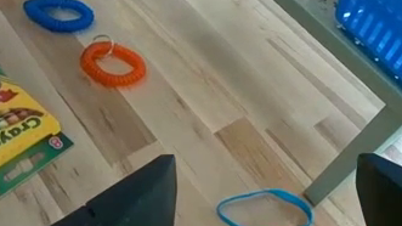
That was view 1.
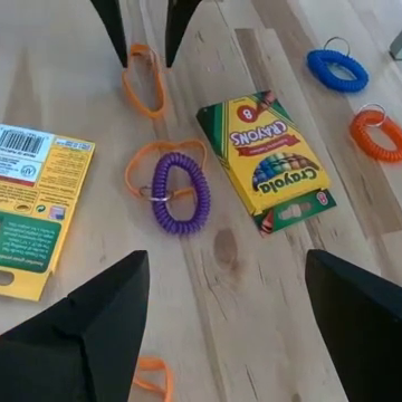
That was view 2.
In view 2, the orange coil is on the right.
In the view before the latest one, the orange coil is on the left.
